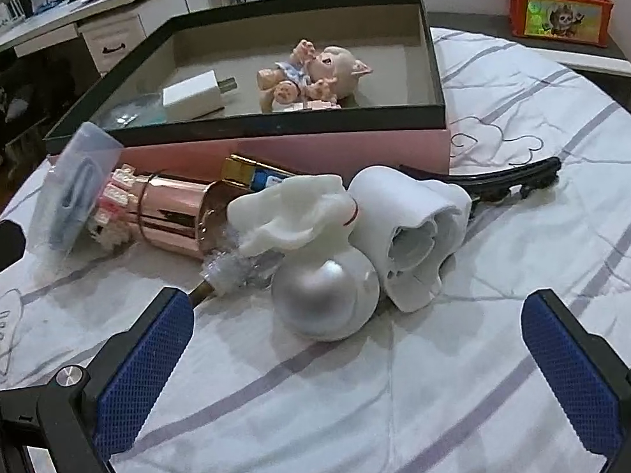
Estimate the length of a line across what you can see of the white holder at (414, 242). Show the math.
Real span ≈ 4.9 cm
Opposite edges: (385, 292), (415, 180)
Span in pixels = √((415 - 385)² + (292 - 180)²) = 116 px
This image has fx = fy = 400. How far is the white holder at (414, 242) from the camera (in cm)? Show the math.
Depth = focal length · real span / span in pixels = 400 · 4.9 / 116 = 16.9 cm
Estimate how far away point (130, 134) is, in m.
0.21
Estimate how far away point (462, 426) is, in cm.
12.5
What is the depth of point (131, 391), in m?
0.07
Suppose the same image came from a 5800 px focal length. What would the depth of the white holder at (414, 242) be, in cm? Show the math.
Depth = focal length · real span / span in pixels = 5800 · 4.9 / 116 = 245.0 cm
